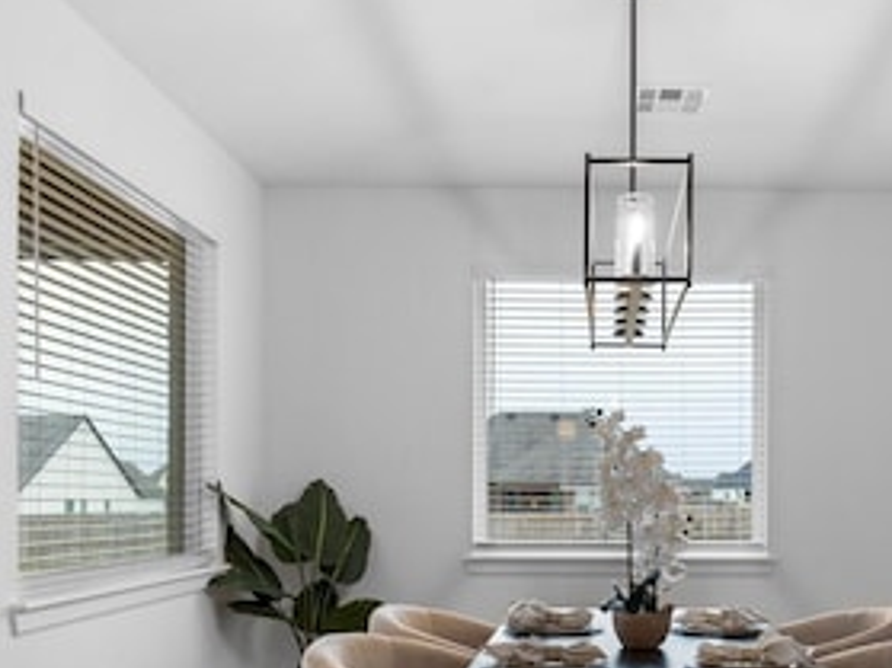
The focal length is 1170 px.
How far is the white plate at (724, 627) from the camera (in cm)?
342.2
